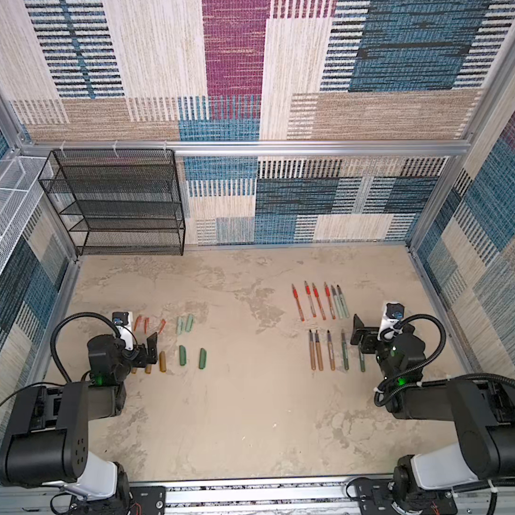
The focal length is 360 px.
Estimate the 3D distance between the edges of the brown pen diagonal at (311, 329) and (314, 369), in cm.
11.4
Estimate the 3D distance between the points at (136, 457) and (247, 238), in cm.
75.1
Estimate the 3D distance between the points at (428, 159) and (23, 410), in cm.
113.6
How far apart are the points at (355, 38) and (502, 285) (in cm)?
67.1
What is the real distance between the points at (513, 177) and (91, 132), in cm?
103.5
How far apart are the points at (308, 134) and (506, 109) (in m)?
0.46
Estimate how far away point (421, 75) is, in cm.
83.8
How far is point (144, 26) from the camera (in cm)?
74.6
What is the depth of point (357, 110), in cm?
90.6
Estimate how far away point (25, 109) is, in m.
0.88
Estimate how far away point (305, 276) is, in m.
1.16
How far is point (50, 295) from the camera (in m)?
1.12
